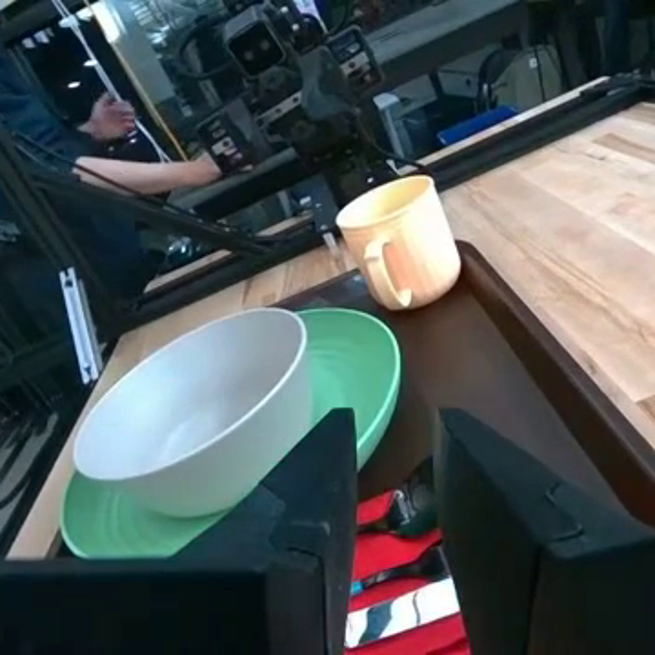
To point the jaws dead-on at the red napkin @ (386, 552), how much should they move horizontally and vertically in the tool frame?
right by 1.5 cm and down by 15.2 cm
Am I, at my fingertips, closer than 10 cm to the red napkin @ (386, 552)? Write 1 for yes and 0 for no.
0
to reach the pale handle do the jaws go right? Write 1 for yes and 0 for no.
1
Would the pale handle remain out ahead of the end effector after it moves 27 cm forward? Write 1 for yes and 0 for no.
1
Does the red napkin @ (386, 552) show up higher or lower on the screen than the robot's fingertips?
lower
